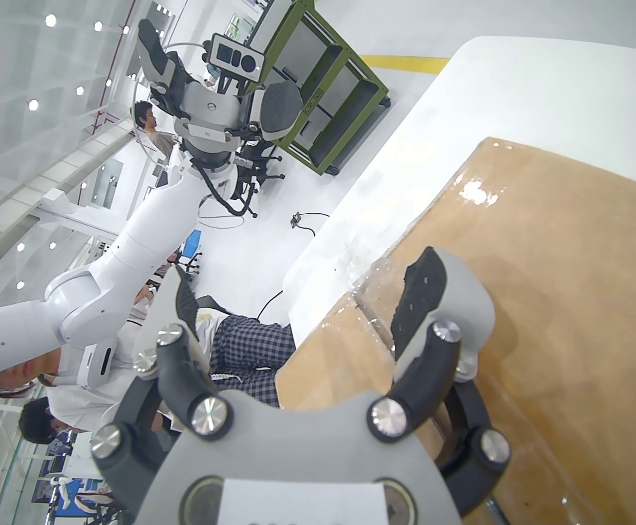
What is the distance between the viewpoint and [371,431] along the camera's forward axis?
0.056 meters

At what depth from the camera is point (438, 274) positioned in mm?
87

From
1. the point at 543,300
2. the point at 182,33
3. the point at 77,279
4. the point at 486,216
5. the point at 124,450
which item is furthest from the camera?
the point at 182,33

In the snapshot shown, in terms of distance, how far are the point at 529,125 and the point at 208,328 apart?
100.0 cm

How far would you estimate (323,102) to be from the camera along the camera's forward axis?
1518 millimetres

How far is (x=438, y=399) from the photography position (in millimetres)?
62

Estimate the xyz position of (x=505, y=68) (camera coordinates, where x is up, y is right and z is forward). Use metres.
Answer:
(0.239, 0.250, 0.270)

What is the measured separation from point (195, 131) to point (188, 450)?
0.925 feet

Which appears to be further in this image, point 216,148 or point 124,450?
point 216,148

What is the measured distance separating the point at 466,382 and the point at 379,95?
1660mm

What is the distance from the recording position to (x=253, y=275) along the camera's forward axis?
2.247m

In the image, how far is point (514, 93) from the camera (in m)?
0.255

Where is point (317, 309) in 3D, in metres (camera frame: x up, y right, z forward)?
(-0.103, 0.015, 0.462)

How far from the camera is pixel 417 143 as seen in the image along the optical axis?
0.370 m

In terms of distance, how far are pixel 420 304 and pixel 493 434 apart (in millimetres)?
42

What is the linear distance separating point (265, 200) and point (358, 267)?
2415mm

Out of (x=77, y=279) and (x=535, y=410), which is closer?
(x=535, y=410)

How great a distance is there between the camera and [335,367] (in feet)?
0.528

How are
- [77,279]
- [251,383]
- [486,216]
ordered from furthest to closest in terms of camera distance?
[251,383] → [77,279] → [486,216]

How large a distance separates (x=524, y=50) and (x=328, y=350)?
415mm

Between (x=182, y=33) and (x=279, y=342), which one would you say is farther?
(x=182, y=33)

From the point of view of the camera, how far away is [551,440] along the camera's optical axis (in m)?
0.070

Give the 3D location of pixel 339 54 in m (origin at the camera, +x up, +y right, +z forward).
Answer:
(1.079, 0.164, 1.209)
